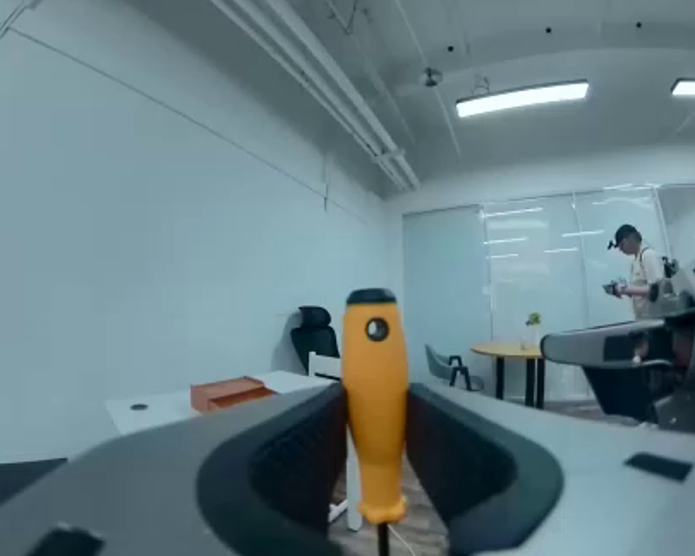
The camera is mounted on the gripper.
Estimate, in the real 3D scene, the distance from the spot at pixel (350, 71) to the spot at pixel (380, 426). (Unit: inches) 125.5 inches
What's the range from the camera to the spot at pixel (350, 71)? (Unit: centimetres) 231.7 centimetres
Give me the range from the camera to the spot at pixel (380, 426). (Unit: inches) 4.3 inches
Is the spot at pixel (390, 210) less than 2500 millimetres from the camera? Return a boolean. false
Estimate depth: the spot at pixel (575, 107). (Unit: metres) 2.264 metres
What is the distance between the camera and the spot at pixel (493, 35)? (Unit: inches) 68.4 inches
